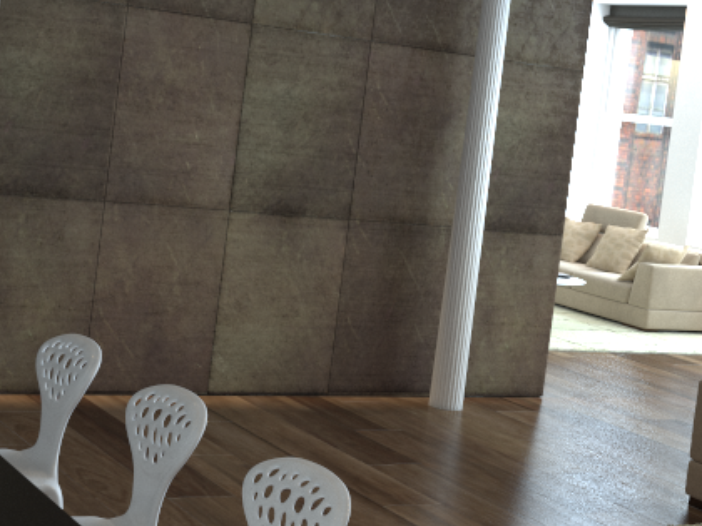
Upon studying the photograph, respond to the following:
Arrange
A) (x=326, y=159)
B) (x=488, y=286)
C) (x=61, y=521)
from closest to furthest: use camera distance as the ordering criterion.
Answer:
(x=61, y=521)
(x=326, y=159)
(x=488, y=286)

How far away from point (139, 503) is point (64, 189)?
3.60 meters

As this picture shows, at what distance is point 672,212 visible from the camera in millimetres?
14499

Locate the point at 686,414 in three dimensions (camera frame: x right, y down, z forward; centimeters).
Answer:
(204, 92, 927)

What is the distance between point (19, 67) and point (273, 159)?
1513 millimetres

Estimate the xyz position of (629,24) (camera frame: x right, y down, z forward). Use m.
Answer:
(2.90, -2.49, 15.43)

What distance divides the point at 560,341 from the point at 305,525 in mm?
5919

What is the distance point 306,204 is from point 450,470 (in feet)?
5.92

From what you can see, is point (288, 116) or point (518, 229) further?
point (518, 229)

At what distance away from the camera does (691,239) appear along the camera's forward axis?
47.1ft

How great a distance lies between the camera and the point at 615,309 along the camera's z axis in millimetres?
12976

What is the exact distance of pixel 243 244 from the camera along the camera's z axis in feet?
26.2

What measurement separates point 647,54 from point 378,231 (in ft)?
25.7

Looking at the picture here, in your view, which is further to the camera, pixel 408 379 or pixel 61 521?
pixel 408 379

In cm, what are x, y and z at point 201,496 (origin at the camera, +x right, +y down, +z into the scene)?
(-61, 94, 609)

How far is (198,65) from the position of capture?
766cm

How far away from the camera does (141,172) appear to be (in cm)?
760

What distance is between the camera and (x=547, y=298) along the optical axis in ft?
29.9

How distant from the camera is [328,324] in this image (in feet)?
27.3

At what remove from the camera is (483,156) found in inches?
328

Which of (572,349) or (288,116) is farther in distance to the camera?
(572,349)

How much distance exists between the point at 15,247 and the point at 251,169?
136cm

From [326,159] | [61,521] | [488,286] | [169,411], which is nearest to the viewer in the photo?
[61,521]
